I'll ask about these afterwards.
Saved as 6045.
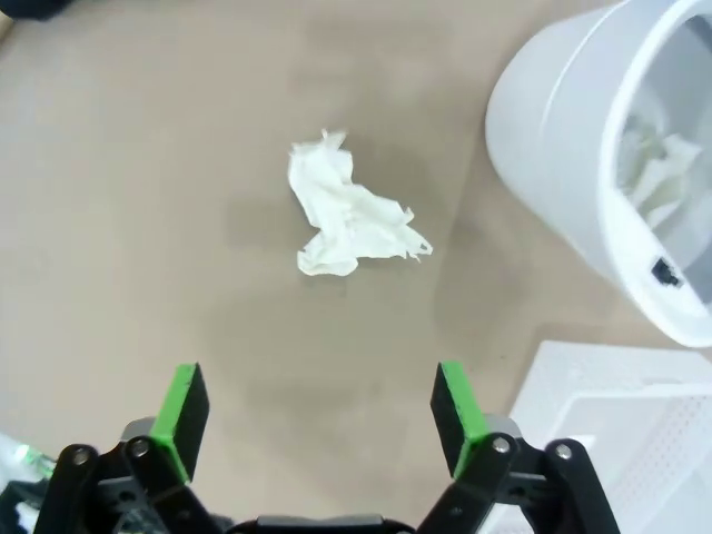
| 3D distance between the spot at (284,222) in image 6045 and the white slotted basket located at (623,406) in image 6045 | 35.0 cm |
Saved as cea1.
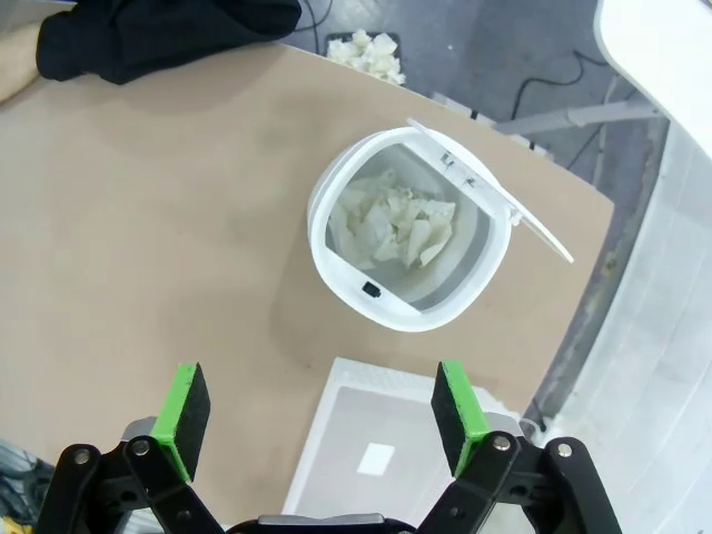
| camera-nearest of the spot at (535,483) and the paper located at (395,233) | The spot at (535,483) |
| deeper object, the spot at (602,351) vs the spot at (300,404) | The spot at (602,351) |
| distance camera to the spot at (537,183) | 41.2 cm |
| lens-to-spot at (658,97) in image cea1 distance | 40.7 cm |
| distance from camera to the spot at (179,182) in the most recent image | 35.7 cm |
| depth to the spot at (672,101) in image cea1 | 41.1 cm |
